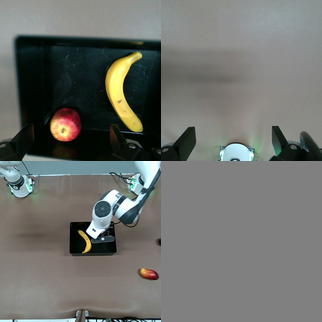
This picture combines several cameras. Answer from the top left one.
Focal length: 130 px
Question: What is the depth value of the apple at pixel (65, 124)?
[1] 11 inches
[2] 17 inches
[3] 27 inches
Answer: 1

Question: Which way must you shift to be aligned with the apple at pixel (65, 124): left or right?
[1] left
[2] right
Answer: 1

